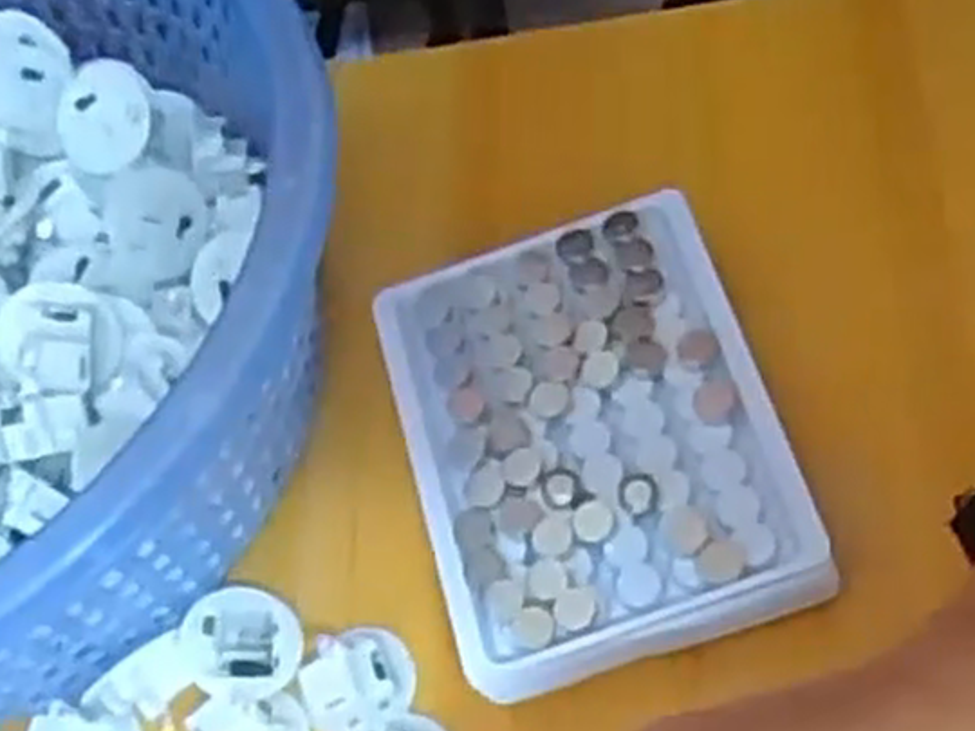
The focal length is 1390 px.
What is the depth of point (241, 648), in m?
0.381
